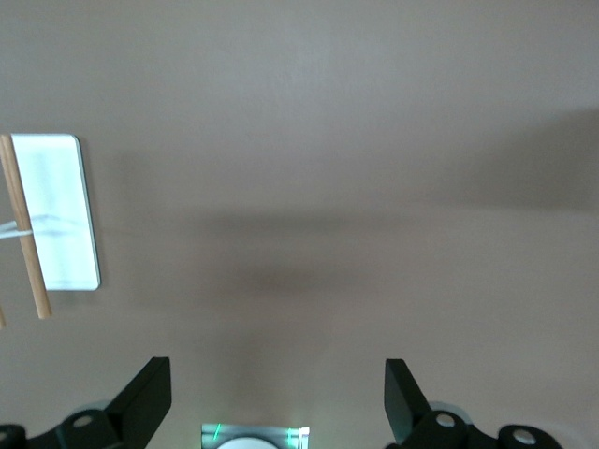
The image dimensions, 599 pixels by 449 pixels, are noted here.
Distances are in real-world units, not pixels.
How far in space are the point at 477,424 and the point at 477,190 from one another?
1.418 feet

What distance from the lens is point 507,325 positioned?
1.952ft

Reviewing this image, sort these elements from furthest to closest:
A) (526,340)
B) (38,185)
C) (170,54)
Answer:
(526,340), (38,185), (170,54)

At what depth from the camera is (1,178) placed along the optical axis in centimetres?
53.2

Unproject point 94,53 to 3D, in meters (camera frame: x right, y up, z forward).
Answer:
(-0.279, 0.235, 0.483)

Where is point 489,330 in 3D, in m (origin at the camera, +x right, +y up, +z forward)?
(0.311, -0.169, 0.598)

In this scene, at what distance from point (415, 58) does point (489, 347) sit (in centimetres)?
47.5

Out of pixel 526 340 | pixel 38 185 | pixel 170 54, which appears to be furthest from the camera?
pixel 526 340

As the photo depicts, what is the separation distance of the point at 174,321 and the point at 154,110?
1.085 feet

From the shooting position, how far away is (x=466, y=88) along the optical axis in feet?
1.62

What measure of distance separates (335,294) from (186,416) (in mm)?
359

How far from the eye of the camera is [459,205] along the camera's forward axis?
1.768 ft

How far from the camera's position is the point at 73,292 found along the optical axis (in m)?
0.58

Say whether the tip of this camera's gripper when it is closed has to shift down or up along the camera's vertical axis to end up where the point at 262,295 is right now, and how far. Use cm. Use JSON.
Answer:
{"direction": "down", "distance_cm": 4.4}

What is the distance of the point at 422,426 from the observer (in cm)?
10.2

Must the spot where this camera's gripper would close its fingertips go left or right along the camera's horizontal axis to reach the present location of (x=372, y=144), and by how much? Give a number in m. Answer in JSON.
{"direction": "right", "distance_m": 0.110}

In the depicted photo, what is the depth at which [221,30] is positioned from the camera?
47.5cm

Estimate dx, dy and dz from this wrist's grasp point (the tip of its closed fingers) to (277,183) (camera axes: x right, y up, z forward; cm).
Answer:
(-2.6, 12.8, 36.7)

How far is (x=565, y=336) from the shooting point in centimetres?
60.0

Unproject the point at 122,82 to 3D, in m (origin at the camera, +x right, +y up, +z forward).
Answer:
(-0.247, 0.200, 0.493)

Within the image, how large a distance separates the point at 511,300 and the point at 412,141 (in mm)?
309

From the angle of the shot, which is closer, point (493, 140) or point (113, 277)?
point (493, 140)

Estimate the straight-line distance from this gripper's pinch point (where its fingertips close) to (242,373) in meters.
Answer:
0.51

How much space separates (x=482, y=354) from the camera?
24.05 inches

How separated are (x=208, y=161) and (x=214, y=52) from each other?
14.5 centimetres

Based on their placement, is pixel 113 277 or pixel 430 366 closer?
pixel 113 277

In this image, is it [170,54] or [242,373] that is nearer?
[170,54]
